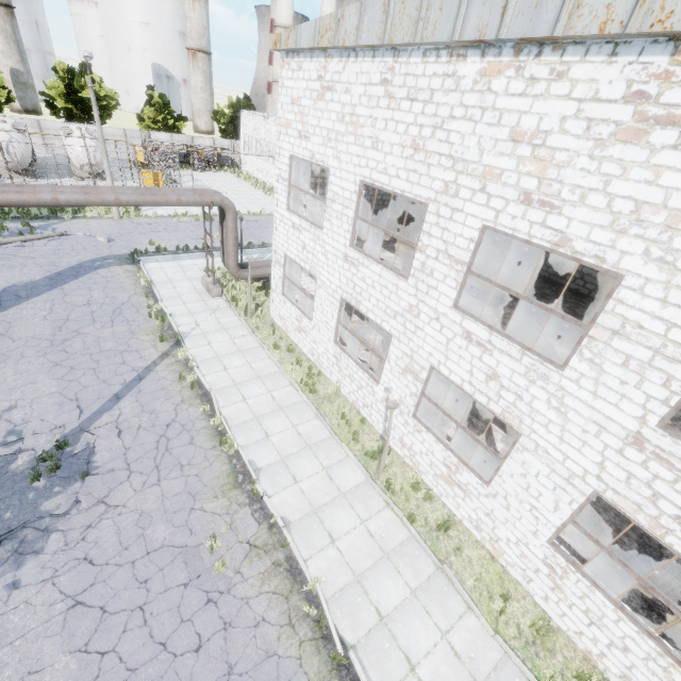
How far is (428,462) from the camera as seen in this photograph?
10.7 metres

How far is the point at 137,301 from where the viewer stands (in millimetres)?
17469

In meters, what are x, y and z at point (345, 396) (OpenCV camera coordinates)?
(0.20, 2.28, 13.88)

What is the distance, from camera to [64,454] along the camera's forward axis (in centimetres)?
996

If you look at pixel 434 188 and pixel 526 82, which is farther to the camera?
pixel 434 188

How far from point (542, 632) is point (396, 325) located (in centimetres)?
826

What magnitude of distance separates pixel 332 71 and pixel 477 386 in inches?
402

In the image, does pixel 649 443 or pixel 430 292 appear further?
pixel 430 292

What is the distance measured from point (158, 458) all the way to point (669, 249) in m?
12.8

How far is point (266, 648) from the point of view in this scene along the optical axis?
712 centimetres

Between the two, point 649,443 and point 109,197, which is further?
point 109,197

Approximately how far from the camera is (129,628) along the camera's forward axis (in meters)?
7.07

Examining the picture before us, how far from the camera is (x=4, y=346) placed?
13.4 meters

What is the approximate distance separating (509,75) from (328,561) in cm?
1148

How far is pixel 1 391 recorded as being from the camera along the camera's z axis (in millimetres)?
11570

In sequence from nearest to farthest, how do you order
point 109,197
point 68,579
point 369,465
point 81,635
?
point 81,635, point 68,579, point 369,465, point 109,197

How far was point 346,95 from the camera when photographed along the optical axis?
10.1m

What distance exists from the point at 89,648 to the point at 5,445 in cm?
654

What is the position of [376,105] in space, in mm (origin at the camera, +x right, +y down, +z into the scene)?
(972, -6395, 9281)

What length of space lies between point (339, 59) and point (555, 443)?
38.6ft

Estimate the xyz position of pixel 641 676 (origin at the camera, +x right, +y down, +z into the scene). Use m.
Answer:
(6.16, 6.87, 6.97)

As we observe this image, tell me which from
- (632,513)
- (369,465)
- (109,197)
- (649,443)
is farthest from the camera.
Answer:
(109,197)

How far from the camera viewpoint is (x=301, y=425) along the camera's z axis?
12.3 meters
